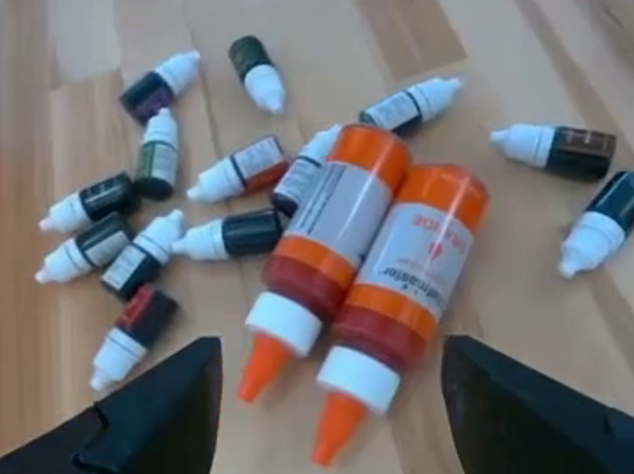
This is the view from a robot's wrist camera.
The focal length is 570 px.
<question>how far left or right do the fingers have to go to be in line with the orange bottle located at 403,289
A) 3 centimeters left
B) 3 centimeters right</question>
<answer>B</answer>
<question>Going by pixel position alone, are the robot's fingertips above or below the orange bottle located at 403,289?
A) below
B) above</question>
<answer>A</answer>
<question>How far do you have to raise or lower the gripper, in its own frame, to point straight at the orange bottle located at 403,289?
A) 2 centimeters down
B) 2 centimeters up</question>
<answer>A</answer>
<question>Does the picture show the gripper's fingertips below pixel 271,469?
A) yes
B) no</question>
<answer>B</answer>
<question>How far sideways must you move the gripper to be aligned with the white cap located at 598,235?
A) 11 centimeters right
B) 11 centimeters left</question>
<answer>A</answer>
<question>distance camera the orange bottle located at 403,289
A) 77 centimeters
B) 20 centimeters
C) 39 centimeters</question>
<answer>B</answer>
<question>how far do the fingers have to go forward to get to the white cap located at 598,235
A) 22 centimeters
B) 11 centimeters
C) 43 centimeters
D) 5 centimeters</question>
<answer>B</answer>
